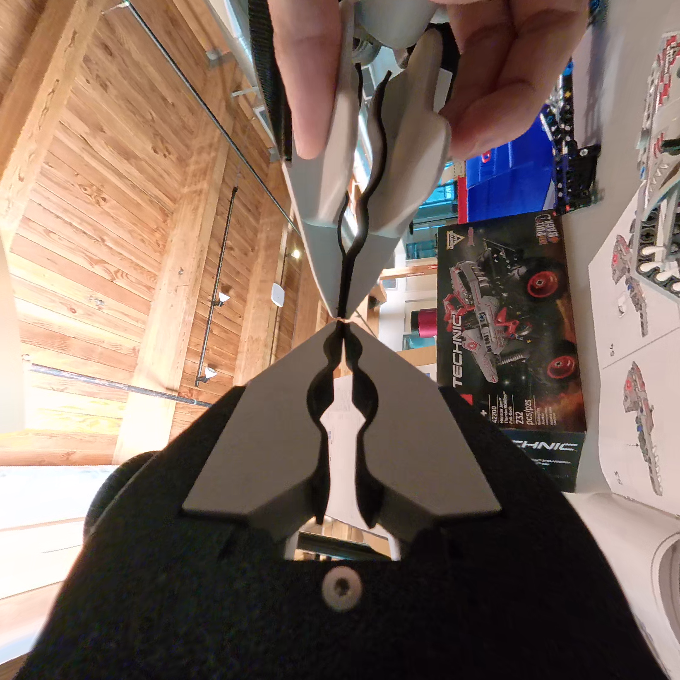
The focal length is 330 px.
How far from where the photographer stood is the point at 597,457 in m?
0.288

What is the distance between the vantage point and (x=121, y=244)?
9.159 feet

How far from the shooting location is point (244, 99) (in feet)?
14.211

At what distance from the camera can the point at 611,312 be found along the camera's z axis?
25.7 cm

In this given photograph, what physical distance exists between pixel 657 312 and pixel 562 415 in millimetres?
164

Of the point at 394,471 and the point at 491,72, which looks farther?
the point at 491,72

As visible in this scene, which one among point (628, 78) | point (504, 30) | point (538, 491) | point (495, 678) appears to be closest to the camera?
point (495, 678)

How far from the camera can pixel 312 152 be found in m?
0.123

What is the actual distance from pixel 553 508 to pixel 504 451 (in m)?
0.015

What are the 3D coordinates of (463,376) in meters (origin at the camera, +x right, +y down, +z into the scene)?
(0.138, 0.043, 0.370)

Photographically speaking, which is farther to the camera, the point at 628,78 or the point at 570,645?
the point at 628,78

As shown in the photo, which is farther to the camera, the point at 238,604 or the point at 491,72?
the point at 491,72

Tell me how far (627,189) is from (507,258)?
6.57 inches

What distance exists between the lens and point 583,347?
1.057 ft

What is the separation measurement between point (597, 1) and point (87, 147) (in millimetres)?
3329

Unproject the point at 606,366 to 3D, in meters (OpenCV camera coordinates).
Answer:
(0.214, 0.023, 0.264)

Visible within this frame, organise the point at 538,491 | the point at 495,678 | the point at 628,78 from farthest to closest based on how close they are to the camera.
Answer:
the point at 628,78 → the point at 538,491 → the point at 495,678

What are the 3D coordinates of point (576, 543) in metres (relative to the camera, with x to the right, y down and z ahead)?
(0.042, 0.037, 0.057)

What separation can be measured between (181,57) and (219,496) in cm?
469.9

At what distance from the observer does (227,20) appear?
121.04 inches

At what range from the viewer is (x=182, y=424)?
3.206m

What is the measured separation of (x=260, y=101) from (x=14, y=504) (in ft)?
13.016

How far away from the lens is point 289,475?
7.0 centimetres
